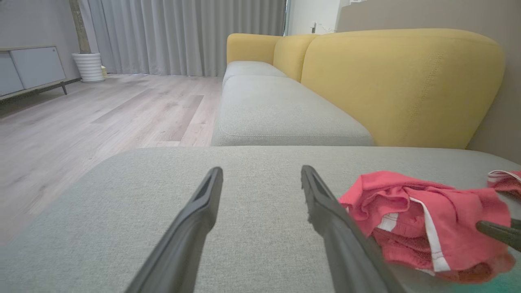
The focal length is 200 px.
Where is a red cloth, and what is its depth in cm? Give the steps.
Location: (418, 215)
Edges: (420, 269), (434, 182)
Span in pixels = sqrt((434 - 420)^2 + (269 - 182)^2) = 88 px
Real span: about 9.5 cm
Depth = focal length * real span / span in pixels = 200 * 9.5 / 88 = 21.6 cm
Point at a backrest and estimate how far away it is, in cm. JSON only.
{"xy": [411, 79], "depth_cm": 60.0}
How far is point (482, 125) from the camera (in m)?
0.652
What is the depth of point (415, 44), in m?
0.603
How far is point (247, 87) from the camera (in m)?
1.079
